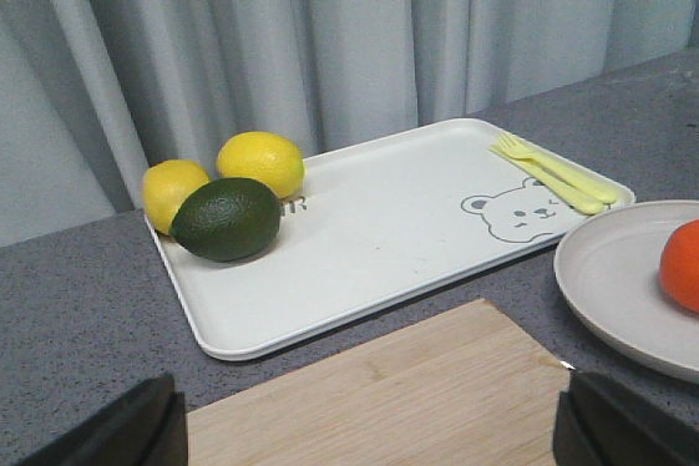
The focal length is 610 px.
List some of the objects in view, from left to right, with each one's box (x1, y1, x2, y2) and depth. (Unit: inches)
- yellow lemon: [142, 159, 211, 234], 20.7 in
- white tray: [152, 118, 587, 361], 21.3 in
- yellow lemon: [217, 131, 305, 198], 21.8 in
- yellow fork: [490, 145, 606, 216], 21.5 in
- yellow fork: [496, 132, 618, 204], 25.4 in

